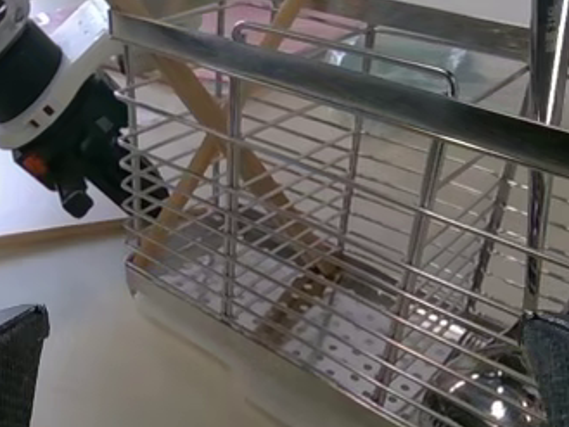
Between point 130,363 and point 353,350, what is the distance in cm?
9.8

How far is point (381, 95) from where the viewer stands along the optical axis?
0.203 metres

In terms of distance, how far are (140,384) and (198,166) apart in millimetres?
99

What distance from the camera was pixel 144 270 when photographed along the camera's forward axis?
325 millimetres

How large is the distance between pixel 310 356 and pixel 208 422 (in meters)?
0.058

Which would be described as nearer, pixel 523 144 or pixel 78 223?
pixel 523 144

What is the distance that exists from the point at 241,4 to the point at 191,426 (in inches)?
7.14

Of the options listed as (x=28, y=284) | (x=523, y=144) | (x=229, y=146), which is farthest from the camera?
(x=28, y=284)

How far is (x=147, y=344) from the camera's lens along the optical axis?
0.306 metres

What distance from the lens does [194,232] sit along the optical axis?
34.6 centimetres

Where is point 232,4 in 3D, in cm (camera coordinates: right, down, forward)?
(-2.3, -9.0, 30.5)

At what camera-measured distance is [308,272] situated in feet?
1.087

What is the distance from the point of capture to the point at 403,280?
23.6 centimetres

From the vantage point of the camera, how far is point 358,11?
0.292m

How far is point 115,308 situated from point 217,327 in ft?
0.174

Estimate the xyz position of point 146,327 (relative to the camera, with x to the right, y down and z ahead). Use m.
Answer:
(-0.066, 0.054, 0.317)

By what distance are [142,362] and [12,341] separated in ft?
0.728

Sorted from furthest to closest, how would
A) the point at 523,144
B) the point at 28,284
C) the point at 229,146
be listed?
the point at 28,284, the point at 229,146, the point at 523,144

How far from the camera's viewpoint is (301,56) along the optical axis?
0.216m

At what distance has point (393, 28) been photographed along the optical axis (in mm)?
288

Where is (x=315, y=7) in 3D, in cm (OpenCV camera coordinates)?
(1.2, -8.5, 30.1)

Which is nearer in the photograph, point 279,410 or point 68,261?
point 279,410

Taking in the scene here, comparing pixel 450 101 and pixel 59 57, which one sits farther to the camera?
pixel 59 57
